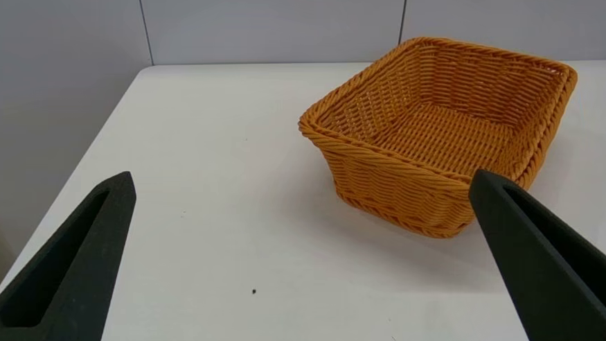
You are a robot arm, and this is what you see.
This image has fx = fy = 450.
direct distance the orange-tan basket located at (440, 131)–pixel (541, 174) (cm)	11.9
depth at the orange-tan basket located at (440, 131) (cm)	55.1
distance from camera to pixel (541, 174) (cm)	50.5
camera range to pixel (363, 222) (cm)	43.5
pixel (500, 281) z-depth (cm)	37.9
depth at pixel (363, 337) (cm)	33.0
